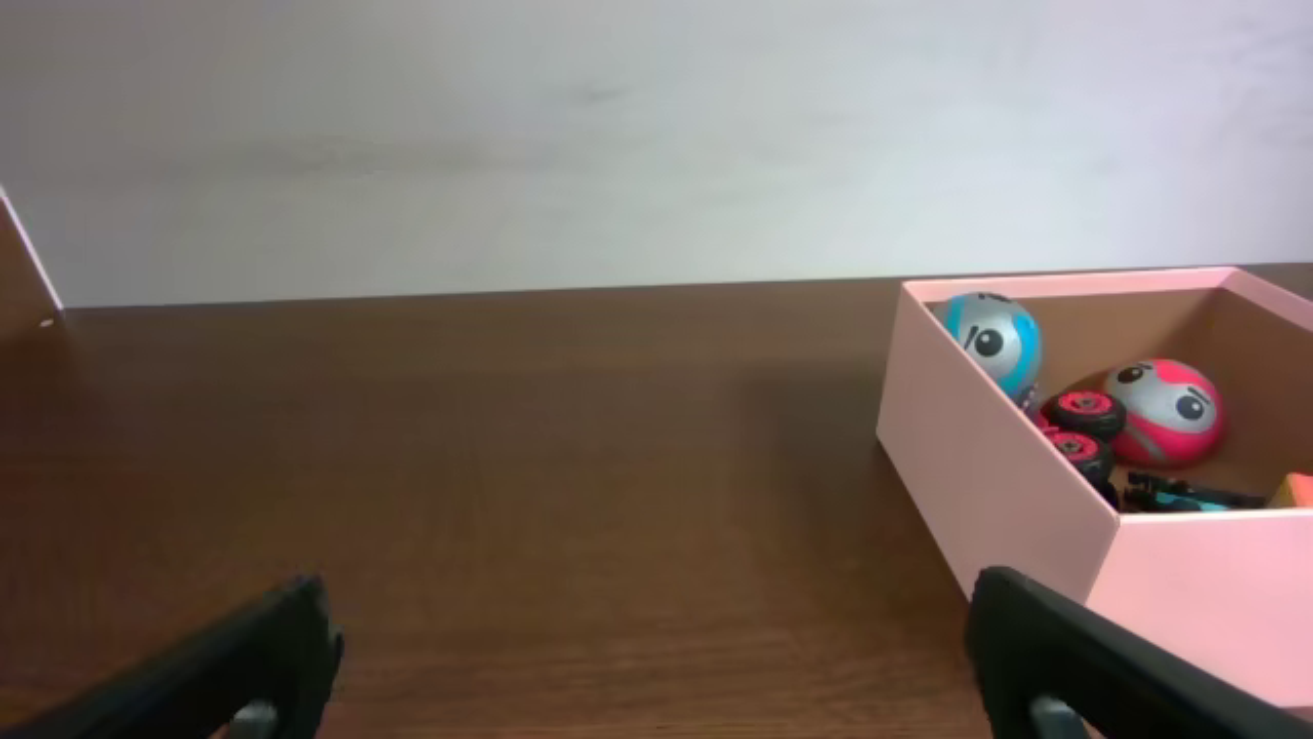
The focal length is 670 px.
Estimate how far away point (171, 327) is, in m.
0.583
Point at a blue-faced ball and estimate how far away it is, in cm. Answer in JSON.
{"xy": [991, 327], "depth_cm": 32.1}
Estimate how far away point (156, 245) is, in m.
0.604
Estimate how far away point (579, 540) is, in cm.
34.4
